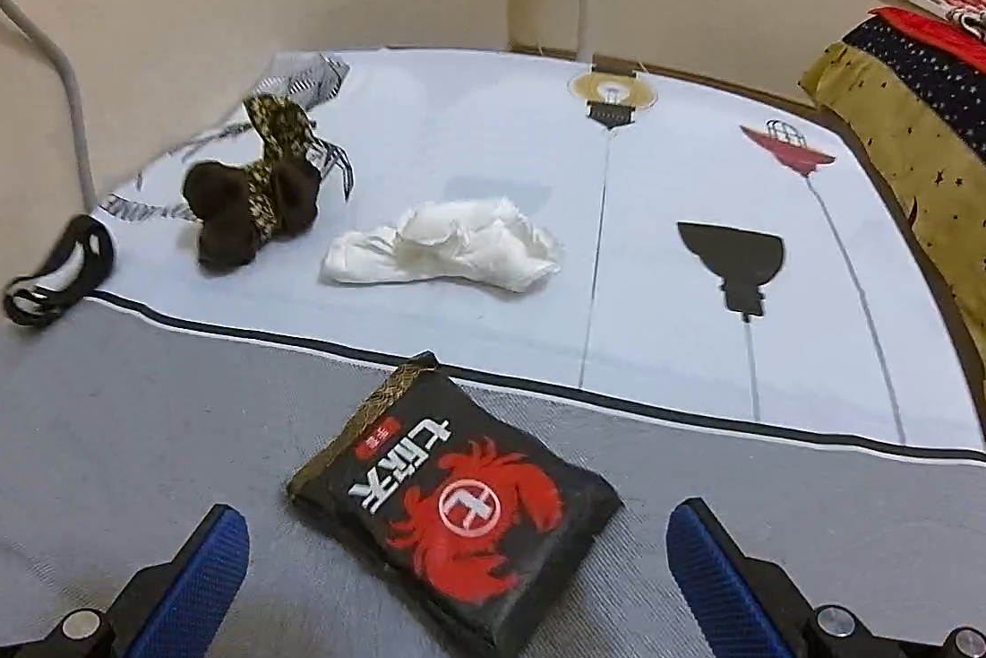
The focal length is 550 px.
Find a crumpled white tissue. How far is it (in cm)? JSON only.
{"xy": [448, 246], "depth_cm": 21.4}
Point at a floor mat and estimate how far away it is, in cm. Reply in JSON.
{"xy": [9, 493], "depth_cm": 15.4}
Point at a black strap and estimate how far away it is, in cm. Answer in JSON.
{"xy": [58, 278], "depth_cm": 21.0}
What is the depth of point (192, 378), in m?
0.19
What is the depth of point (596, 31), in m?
1.19
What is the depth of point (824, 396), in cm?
17.6
